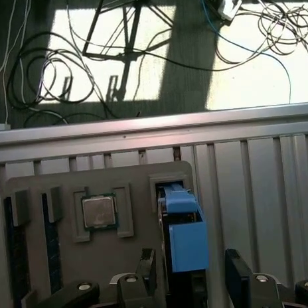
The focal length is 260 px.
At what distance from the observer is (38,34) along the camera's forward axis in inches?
46.69

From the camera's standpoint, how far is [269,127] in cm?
30.1

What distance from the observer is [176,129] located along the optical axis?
12.09 inches

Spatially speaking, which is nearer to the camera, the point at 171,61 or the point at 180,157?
the point at 180,157

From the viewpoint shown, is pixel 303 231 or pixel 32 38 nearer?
pixel 303 231

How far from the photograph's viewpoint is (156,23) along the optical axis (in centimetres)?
115.9

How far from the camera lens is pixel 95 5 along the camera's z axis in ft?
3.847

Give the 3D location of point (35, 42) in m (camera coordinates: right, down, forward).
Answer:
(-0.512, -0.483, 1.187)

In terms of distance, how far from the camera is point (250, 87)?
114.1 centimetres

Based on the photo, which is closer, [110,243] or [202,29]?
[110,243]

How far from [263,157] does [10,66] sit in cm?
122.5

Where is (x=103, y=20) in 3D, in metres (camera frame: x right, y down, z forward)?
(-0.220, -0.583, 1.170)

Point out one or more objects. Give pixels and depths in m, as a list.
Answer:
- grey holder tray (131, 178): 0.296 m
- square processor chip (99, 211): 0.285 m
- disk (182, 229): 0.143 m
- slatted metal table (297, 181): 0.298 m

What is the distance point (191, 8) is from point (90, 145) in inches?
42.54

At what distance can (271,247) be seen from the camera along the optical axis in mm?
297

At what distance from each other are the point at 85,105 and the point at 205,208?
38.33 inches

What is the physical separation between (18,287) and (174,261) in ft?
0.725

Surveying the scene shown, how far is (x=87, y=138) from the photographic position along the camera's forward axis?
311 mm
